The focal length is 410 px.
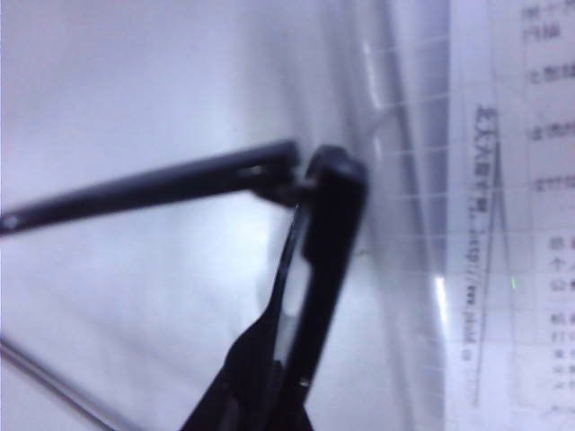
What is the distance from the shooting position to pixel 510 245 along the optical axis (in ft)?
0.292

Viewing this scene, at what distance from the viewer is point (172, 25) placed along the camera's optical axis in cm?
9.1

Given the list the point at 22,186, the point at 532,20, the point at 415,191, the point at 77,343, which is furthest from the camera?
the point at 77,343

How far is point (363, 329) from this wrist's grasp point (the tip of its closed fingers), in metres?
0.037

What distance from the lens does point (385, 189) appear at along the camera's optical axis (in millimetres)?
96

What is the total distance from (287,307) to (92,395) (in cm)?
10.0

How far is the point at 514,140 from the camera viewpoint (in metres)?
0.079

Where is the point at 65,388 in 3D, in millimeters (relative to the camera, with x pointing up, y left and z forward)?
(-69, 91, 163)

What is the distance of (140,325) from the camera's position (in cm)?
13.8

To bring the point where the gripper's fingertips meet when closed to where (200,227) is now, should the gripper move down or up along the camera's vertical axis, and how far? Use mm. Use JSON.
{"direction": "up", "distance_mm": 33}

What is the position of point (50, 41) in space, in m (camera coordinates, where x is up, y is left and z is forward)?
(0.042, 0.058, 0.098)

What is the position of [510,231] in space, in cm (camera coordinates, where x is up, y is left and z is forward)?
(-0.4, -4.6, 8.8)

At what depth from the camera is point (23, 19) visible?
0.319 ft

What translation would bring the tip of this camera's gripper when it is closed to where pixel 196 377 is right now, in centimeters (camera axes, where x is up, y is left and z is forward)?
(-2.0, 2.5, 4.8)

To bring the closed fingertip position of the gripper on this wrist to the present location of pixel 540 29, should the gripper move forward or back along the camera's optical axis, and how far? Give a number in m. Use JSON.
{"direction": "back", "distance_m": 0.026}

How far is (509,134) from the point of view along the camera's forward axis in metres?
0.079

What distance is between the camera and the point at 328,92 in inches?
3.53

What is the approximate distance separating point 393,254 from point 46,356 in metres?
0.138

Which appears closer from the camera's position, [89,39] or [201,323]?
[89,39]

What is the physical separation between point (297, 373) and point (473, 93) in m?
0.095

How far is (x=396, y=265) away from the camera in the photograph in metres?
0.105

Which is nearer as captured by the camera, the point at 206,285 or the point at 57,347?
the point at 206,285

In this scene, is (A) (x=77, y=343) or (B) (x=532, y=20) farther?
(A) (x=77, y=343)

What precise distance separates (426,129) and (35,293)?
0.449 feet

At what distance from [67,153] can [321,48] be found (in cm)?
7.5

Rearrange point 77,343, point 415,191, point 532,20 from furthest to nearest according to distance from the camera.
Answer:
point 77,343
point 415,191
point 532,20

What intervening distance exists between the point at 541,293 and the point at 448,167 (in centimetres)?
3.6
